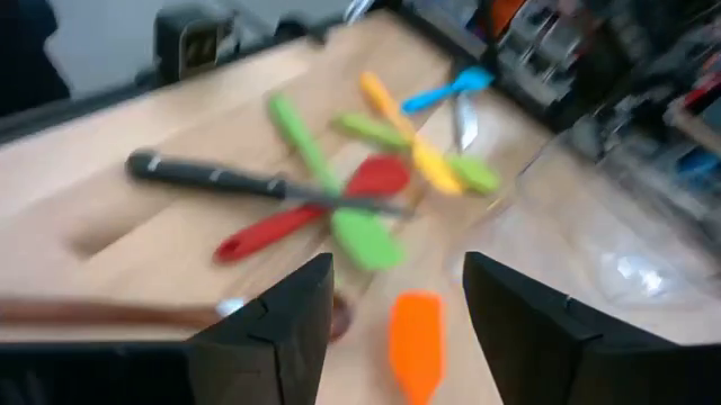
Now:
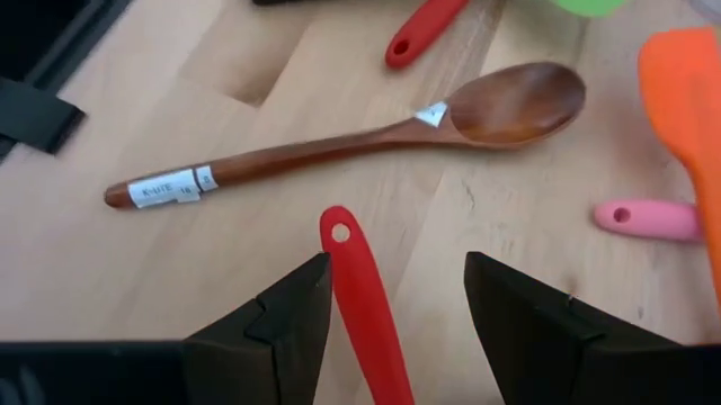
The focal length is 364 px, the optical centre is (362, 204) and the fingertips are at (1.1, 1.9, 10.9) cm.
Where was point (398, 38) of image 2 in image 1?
[231, 238]
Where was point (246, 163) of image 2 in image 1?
[34, 308]
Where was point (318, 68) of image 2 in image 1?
[158, 242]
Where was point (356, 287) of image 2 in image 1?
out of view
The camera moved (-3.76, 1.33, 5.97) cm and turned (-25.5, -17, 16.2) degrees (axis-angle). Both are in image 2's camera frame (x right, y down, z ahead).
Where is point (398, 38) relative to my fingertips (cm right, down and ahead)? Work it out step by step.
Match in image 1: (231, 238)
Lens distortion: small
With the camera's turn undone = (231, 238) rotated by (25.5, 17, -16.2) degrees = (333, 95)
Shift in x = 333 - 398 = -65 px
Pixels from centre = 333 - 362 = -29 px
Depth = (focal length * move right - pixels from centre * move ahead) / shift = (364 * (-3.76) - (-29) * 5.97) / (-65) = (-1368.64 - (-173.13)) / (-65) = -1195.51 / (-65) = 18.4 cm
Right of the camera = (x - centre x) * depth / focal length = (398 - 362) * 18.4 / 364 = 1.8 cm
Down from the camera = (y - centre y) * depth / focal length = (38 - 204) * 18.4 / 364 = -8.4 cm
From the fingertips = (right, down, depth) - fingertips = (1.8, -8.4, 18.4) - (1.1, 1.9, 10.9) = (0.7, -10.3, 7.5) cm
Would closing now pinch that exact spot? no
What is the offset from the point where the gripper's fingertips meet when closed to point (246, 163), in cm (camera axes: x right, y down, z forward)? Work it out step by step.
Match in image 1: (34, 308)
Lens distortion: small, but the point shifts too little to triangulate reliably
Depth ≈ 16.0 cm
Right of the camera = (x - centre x) * depth / focal length = (246 - 362) * 16.0 / 364 = -5.1 cm
Down from the camera = (y - centre y) * depth / focal length = (163 - 204) * 16.0 / 364 = -1.8 cm
From the fingertips = (right, down, depth) - fingertips = (-5.1, -1.8, 16.0) - (1.1, 1.9, 10.9) = (-6.2, -3.7, 5.1) cm
Would closing now pinch that exact spot? no
